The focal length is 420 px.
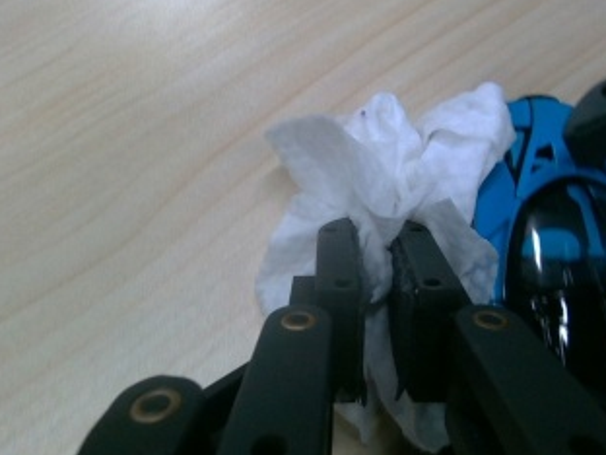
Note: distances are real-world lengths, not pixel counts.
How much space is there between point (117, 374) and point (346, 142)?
0.260ft

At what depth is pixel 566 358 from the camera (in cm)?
7.4

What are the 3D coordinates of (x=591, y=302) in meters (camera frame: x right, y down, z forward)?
(0.057, 0.015, 0.080)

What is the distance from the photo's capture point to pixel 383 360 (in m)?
0.09

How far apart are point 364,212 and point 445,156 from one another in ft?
0.07

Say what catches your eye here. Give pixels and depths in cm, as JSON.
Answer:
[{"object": "blue toy car", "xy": [601, 249], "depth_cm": 9.1}, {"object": "crumpled white wipe", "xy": [385, 170], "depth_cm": 9.5}, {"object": "pale wooden tabletop", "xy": [96, 140], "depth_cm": 13.1}]

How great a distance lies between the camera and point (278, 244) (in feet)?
0.34

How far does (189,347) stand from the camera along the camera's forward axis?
0.11m

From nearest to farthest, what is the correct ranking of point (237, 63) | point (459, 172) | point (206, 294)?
point (459, 172) < point (206, 294) < point (237, 63)

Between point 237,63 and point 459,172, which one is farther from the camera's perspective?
point 237,63

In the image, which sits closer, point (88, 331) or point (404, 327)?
point (404, 327)

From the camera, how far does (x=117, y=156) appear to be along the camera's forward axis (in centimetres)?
12.9

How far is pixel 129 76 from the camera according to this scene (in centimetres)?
13.9

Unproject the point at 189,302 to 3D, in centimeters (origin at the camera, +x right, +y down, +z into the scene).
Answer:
(-3.0, 2.0, 11.3)

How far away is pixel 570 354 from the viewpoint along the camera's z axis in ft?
0.25

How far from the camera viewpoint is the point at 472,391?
0.06m
